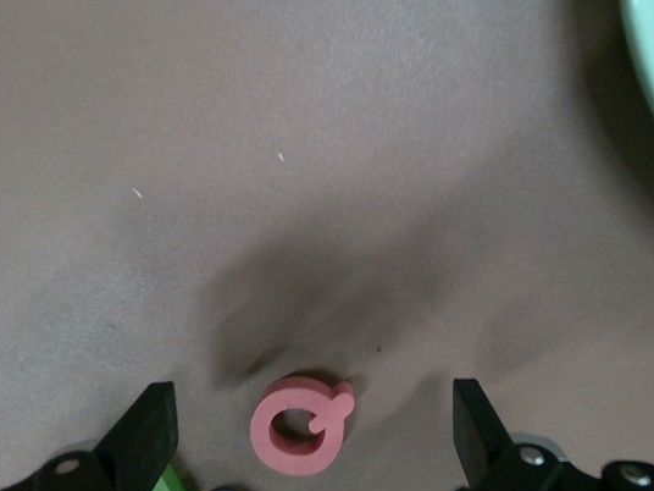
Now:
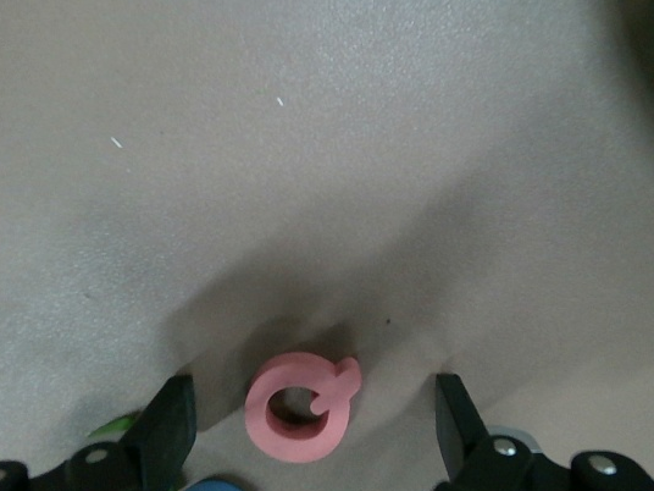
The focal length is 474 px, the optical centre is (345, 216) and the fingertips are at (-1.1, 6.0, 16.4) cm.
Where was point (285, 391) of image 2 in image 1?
[286, 412]
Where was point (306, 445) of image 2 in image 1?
[306, 459]
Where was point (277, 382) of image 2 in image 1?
[279, 404]
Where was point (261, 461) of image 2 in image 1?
[266, 473]
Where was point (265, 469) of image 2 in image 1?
[269, 481]
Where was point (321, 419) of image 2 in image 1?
[318, 437]
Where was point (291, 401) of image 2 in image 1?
[291, 420]
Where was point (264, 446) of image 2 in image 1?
[267, 460]
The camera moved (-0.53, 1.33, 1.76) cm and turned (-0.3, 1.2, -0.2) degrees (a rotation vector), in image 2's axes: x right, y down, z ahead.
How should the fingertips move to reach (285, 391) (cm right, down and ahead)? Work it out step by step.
Same point in image 1: (286, 412)
Lens distortion: small
With the camera's turn undone = (286, 412) rotated by (0.3, -1.2, 0.2) degrees = (275, 409)
Disparity in y = 409 − 391 = 18 px
Pixels from centre = 409 − 216 = 193 px
Depth = (focal length × move down − pixels from centre × move ahead) / disparity = (474 × 1.33 − 193 × 1.76) / 18 = (630.42 − 339.68) / 18 = 290.74 / 18 = 16.2 cm
Right of the camera = (x − centre x) × depth / focal length = (285 − 345) × 16.2 / 474 = -2.1 cm
Down from the camera = (y − centre y) × depth / focal length = (391 − 216) × 16.2 / 474 = 6.0 cm
From the fingertips = (right, down, depth) − fingertips = (-2.1, 6.0, 16.2) − (-1.1, 6.0, 16.4) = (-1.0, 0.0, -0.2) cm
Would the fingertips close on that exact spot? yes
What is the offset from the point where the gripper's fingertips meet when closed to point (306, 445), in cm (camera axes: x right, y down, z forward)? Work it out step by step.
Same point in image 1: (306, 459)
Lens distortion: small
With the camera's turn undone = (306, 459) rotated by (0.3, -1.2, 0.2) degrees = (295, 456)
Disparity in x = 295 − 306 = -11 px
Pixels from centre = 295 − 345 = -50 px
Depth = (focal length × move right − pixels from centre × move ahead) / disparity = (474 × (-0.53) − (-50) × 1.76) / (-11) = (-251.22 − (-88)) / (-11) = -163.22 / (-11) = 14.8 cm
Right of the camera = (x − centre x) × depth / focal length = (306 − 345) × 14.8 / 474 = -1.2 cm
Down from the camera = (y − centre y) × depth / focal length = (445 − 216) × 14.8 / 474 = 7.2 cm
From the fingertips = (right, down, depth) − fingertips = (-1.2, 7.2, 14.8) − (-1.1, 6.0, 16.4) = (-0.1, 1.2, -1.6) cm
Would the fingertips close on that exact spot? maybe
